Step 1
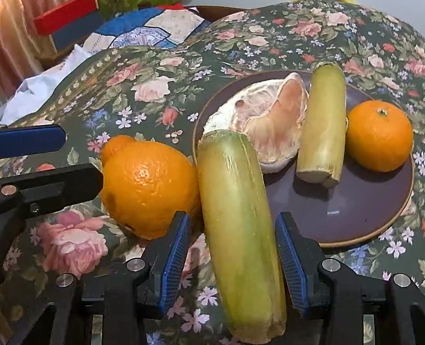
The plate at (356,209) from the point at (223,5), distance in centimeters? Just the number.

162.4

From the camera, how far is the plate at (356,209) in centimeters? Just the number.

15.4

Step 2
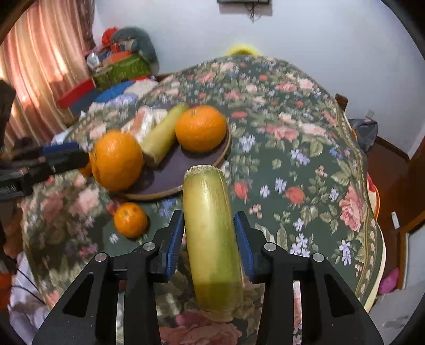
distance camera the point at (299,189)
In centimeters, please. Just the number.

16.4

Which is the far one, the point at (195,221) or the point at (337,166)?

point at (337,166)

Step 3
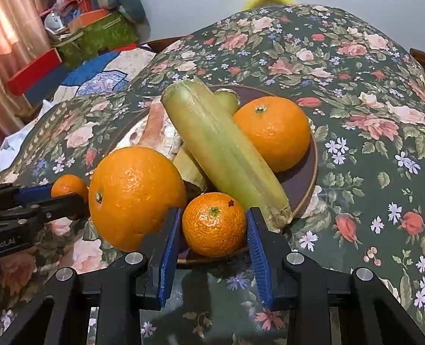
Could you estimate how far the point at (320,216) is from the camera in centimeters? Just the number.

14.8

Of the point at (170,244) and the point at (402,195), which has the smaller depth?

point at (170,244)

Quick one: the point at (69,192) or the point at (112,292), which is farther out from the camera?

point at (69,192)

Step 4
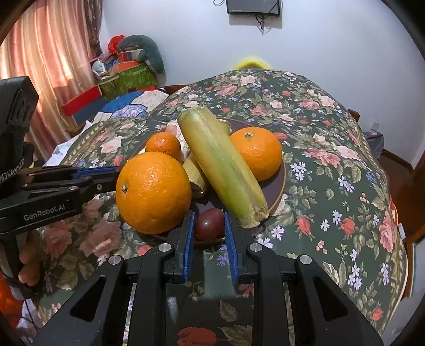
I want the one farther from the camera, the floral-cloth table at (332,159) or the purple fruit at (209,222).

floral-cloth table

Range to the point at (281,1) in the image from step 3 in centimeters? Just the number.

101.6

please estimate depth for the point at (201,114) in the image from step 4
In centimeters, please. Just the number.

13.4

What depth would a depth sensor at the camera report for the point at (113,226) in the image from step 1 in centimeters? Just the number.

16.6

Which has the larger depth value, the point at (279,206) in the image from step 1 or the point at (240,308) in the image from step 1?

point at (279,206) in the image from step 1

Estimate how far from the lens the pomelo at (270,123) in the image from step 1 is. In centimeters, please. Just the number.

17.3

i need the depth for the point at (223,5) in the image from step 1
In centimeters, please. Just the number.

133.1

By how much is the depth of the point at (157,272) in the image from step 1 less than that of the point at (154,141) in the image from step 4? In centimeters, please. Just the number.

7.8

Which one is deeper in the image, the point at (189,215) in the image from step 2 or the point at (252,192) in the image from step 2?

point at (252,192) in the image from step 2

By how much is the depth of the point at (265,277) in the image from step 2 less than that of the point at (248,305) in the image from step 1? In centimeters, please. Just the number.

3.5

